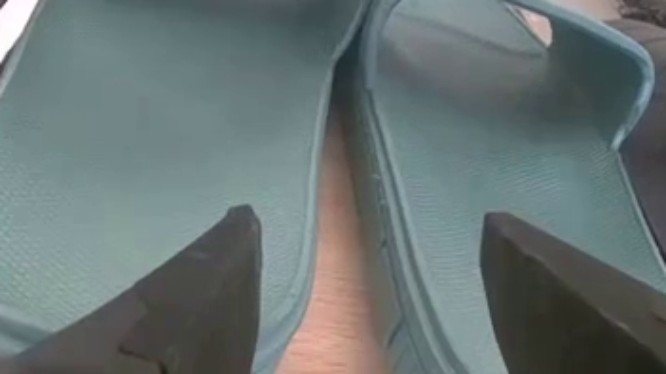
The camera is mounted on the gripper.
How long is a straight line from the fingertips to the green slides near (277, 137)? Measure in cm. Digits only.
7.5
